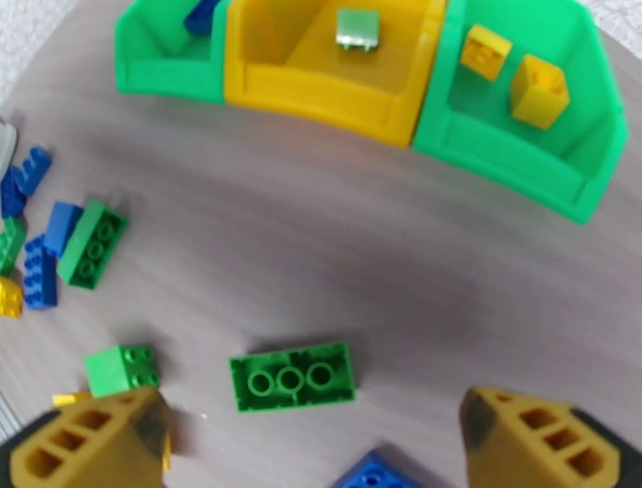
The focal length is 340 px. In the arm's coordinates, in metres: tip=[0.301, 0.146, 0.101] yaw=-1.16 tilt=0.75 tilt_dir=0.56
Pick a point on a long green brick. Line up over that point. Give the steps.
Long green brick: pixel (291, 375)
Going straight down, the gripper lands at: (342, 380)
Error right in the picture ≈ -0.027 m
Error up in the picture ≈ 0.002 m
Picture right, in the arm's axes = (cos(yaw), sin(yaw)) = (cos(-1.16), sin(-1.16)) = (0.399, -0.917)
Picture up, in the arm's axes = (-sin(yaw), cos(yaw)) = (0.917, 0.399)
Move = error right × picture right + error up × picture up = -0.027 × (0.399, -0.917) + 0.002 × (0.917, 0.399) = (-0.009, 0.026) m
New position = tip + move = (0.301, 0.146) + (-0.009, 0.026) = (0.292, 0.172) m
Length of the move = √((-0.009)² + 0.026²) = 0.028 m
Lined up before the move (within 0.02 m)? 0.028 ≥ 0.02, so no
